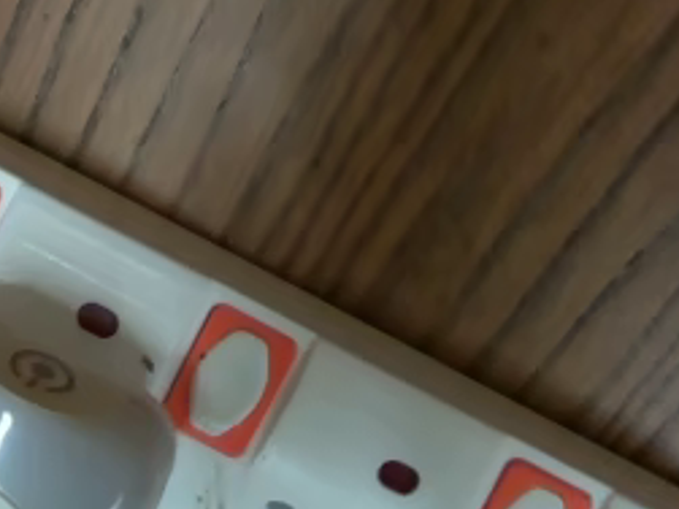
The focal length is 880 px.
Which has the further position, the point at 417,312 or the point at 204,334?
the point at 417,312

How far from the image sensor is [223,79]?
0.487 feet

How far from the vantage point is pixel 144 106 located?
15.0cm

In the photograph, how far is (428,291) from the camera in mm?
158

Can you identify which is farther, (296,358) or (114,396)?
(296,358)

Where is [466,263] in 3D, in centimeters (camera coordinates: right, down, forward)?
(2.1, 0.2, 15.7)

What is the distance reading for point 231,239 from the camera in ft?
0.512

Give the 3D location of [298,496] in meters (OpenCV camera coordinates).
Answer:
(-0.007, 0.040, 0.143)

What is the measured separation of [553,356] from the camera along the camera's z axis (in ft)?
0.529

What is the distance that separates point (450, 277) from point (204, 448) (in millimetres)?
52

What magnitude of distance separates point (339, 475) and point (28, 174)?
0.230 ft

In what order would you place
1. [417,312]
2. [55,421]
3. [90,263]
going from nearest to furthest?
1. [55,421]
2. [90,263]
3. [417,312]

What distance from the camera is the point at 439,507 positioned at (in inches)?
5.66

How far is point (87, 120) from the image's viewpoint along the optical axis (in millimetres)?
151

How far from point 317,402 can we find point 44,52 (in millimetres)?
76

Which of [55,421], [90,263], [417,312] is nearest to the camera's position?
[55,421]

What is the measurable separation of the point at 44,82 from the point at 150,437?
6.8 cm

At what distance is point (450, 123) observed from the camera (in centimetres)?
15.0

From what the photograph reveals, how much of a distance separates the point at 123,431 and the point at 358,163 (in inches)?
2.47

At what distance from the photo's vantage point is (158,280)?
0.452 feet

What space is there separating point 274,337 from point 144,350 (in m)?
0.021

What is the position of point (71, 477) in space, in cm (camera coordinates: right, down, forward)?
(-3.4, 2.9, 10.8)

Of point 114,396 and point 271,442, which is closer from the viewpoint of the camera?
point 114,396
